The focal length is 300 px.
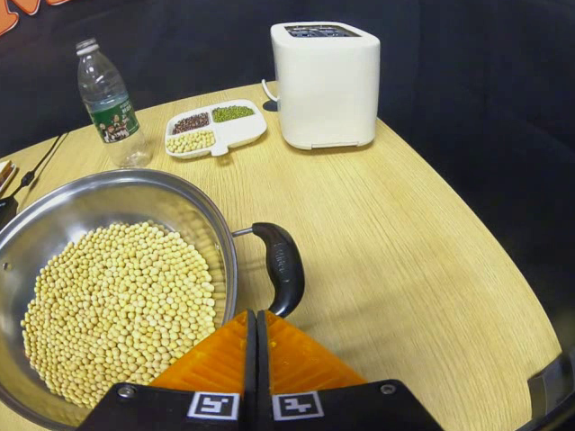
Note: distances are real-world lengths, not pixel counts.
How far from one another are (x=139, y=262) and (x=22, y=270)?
0.505 feet

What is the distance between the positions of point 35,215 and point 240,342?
11.46 inches

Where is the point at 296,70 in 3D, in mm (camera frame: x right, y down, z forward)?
(14, -181, 283)

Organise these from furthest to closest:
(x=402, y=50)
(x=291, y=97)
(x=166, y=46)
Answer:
(x=402, y=50), (x=166, y=46), (x=291, y=97)

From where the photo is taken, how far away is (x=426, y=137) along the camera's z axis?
783 millimetres

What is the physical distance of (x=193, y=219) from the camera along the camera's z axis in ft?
0.80

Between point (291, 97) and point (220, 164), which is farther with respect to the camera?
point (220, 164)

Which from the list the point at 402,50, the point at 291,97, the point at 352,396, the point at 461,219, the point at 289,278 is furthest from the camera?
the point at 402,50

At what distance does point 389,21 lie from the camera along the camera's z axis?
561 mm

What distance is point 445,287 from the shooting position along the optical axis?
0.22m

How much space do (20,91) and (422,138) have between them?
3.808 ft

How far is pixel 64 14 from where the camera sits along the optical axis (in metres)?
0.34

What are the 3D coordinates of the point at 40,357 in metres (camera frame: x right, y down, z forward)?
(-0.223, 0.164, 0.163)

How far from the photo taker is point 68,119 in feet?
1.77

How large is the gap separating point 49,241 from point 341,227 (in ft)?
1.07

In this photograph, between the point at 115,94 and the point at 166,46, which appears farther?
the point at 166,46

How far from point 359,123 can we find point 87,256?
36.2 centimetres

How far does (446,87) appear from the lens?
0.63 m

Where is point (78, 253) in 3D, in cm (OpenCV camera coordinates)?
(-22.4, 5.3, 25.2)

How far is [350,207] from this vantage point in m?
0.30

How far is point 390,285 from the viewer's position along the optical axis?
233mm

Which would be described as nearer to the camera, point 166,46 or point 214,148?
point 214,148

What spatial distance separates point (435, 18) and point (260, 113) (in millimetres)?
601
